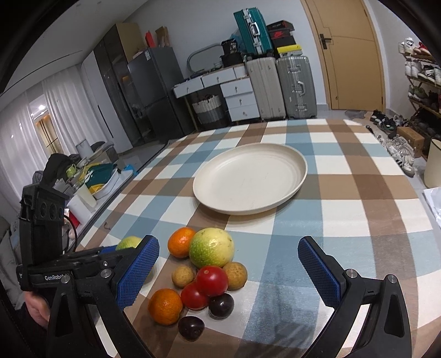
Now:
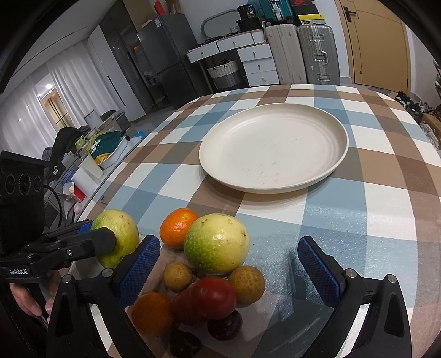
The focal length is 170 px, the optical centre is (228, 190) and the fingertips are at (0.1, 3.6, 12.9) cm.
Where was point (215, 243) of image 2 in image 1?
[211, 244]
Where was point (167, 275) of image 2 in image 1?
[176, 274]
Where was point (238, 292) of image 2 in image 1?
[228, 278]
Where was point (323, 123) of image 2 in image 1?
[290, 158]
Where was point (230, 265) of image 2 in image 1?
[222, 260]
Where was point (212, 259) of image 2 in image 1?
[209, 256]
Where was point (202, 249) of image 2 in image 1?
[202, 249]
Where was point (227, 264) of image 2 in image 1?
[220, 259]
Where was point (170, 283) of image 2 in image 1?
[178, 280]
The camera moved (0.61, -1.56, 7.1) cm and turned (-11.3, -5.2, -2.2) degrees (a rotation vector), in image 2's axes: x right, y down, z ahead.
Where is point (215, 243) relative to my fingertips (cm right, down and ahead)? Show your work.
Same point in image 1: (211, 244)
Lens distortion: small
Without the rotation = (211, 244) rotated by (11.3, 5.2, 2.2) degrees = (226, 208)
Disparity in y = 208 − 243 = -35 px
Pixels from centre = 208 − 190 = 18 px
Depth = (focal length × move down − pixels from centre × move ahead) ÷ disparity = (170 × (-1.56) − 18 × 7.1) ÷ (-35) = (-265.2 − 127.8) ÷ (-35) = -393 ÷ (-35) = 11.2 cm
Right of the camera = (x − centre x) × depth ÷ focal length = (215 − 228) × 11.2 ÷ 170 = -0.9 cm
Down from the camera = (y − centre y) × depth ÷ focal length = (243 − 190) × 11.2 ÷ 170 = 3.5 cm
From the fingertips = (right, down, depth) − fingertips = (-0.9, 3.5, 11.2) − (0.1, 3.6, 12.9) = (-1.0, -0.1, -1.7) cm
Between the fingers? yes
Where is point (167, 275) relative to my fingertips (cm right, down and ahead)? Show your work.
Same point in image 1: (176, 274)
Lens distortion: large, but it has little effect on this depth
Without the rotation = (176, 274) rotated by (11.3, 5.2, 2.2) degrees = (193, 233)
Disparity in y = 233 − 275 = -42 px
Pixels from centre = 233 − 190 = 43 px
Depth = (focal length × move down − pixels from centre × move ahead) ÷ disparity = (170 × (-1.56) − 43 × 7.1) ÷ (-42) = (-265.2 − 305.3) ÷ (-42) = -570.5 ÷ (-42) = 13.6 cm
Right of the camera ≈ -5.6 cm
Down from the camera ≈ 7.9 cm
From the fingertips = (right, down, depth) − fingertips = (-5.6, 7.9, 13.6) − (0.1, 3.6, 12.9) = (-5.7, 4.3, 0.7) cm
Between the fingers? no
